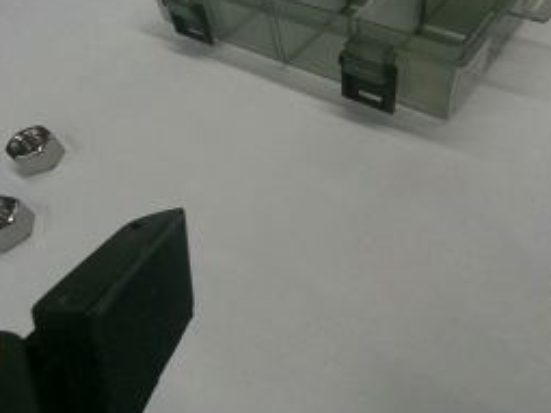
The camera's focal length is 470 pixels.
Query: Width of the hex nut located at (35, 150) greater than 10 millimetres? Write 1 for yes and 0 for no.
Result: 1
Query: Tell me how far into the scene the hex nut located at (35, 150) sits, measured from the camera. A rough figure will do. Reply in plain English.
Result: The depth of the hex nut located at (35, 150) is 0.22 metres.
